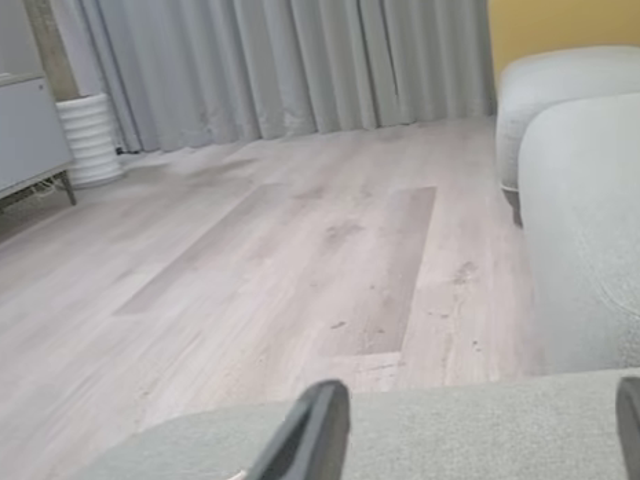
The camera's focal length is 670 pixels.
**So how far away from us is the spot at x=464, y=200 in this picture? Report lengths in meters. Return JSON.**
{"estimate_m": 2.15}

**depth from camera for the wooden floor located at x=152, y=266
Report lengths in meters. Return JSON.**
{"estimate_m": 2.05}

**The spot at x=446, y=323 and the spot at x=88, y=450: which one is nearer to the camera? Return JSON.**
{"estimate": "spot at x=88, y=450"}

